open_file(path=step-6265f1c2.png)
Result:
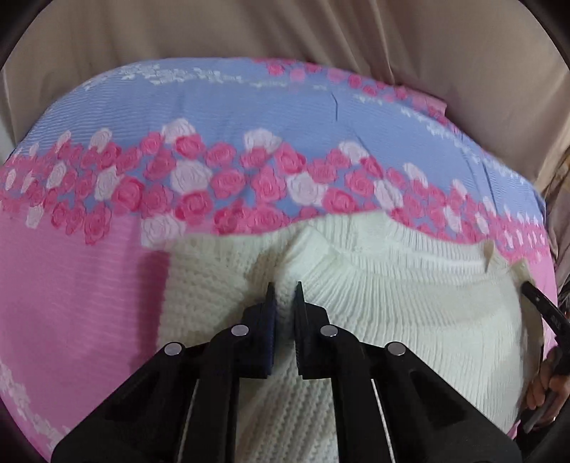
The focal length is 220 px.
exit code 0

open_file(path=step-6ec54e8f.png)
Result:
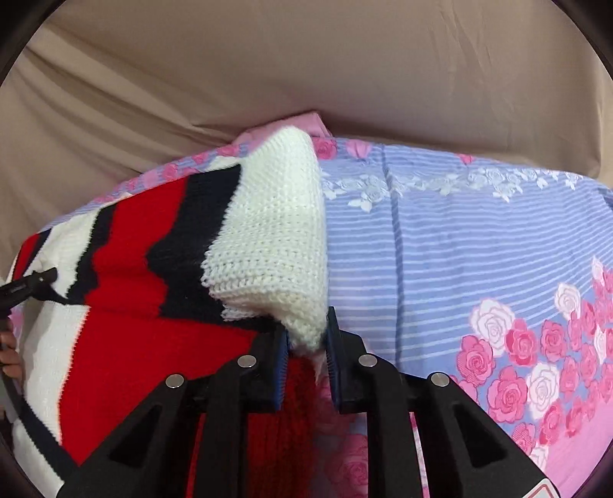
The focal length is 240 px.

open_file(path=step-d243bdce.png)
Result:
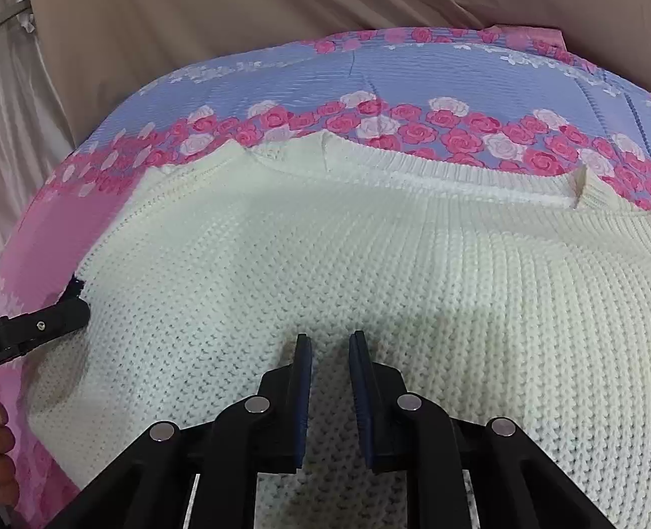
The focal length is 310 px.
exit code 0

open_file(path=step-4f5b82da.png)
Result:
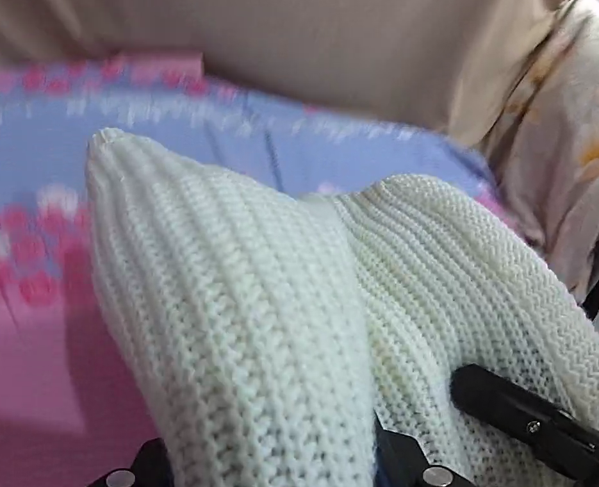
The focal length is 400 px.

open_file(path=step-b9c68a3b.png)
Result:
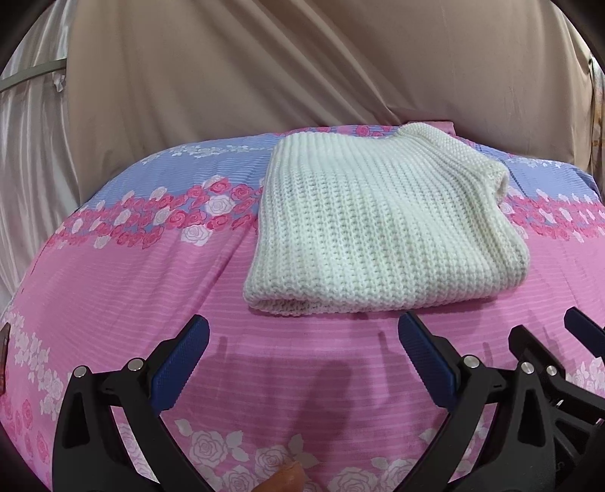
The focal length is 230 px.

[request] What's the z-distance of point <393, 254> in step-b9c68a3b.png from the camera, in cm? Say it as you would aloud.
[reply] fourteen centimetres
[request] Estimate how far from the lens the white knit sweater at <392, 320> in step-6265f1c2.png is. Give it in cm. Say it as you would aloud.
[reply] twelve centimetres
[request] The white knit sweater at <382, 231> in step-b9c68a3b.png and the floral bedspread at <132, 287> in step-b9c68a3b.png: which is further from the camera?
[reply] the floral bedspread
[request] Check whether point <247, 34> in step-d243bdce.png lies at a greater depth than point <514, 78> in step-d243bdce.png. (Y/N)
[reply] Y
